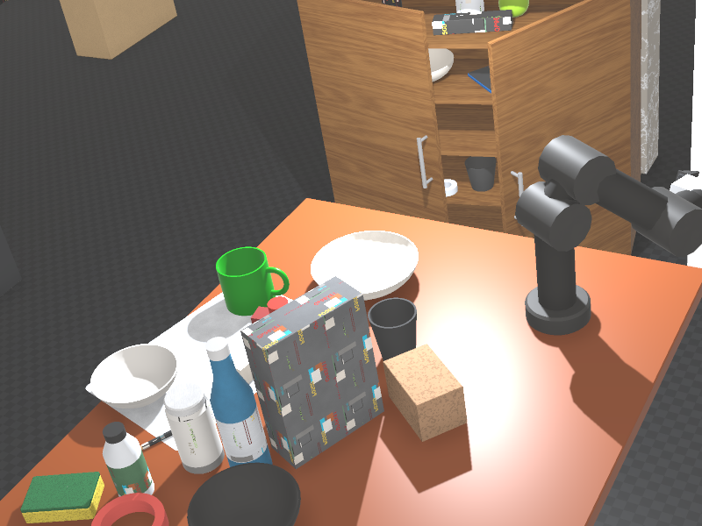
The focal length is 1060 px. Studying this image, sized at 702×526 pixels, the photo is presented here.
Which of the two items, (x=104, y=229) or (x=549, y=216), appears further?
(x=104, y=229)

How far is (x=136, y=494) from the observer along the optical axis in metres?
1.49

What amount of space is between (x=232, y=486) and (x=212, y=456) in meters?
0.07

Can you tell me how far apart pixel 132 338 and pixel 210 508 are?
1.59 metres

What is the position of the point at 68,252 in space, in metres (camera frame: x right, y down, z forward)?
(-0.907, -0.035, 3.413)

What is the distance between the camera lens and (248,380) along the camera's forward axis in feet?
5.53

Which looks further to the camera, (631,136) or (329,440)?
(631,136)

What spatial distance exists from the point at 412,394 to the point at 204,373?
0.39 m

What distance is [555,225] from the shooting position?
1.55 meters

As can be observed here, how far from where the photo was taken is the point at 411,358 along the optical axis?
1565 mm

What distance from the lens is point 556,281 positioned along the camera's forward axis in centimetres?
163.0

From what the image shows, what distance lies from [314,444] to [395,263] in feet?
1.51

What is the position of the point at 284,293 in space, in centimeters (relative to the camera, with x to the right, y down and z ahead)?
(-11.4, 5.2, 183.2)

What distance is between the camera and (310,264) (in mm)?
1933

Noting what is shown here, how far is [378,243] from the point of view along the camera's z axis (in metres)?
1.91

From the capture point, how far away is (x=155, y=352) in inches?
68.42

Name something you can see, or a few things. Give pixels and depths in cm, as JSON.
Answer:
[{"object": "bottle", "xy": [235, 408], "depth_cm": 143.1}, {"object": "bowl", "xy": [135, 375], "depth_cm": 173.7}]

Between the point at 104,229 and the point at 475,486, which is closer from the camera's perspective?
the point at 475,486
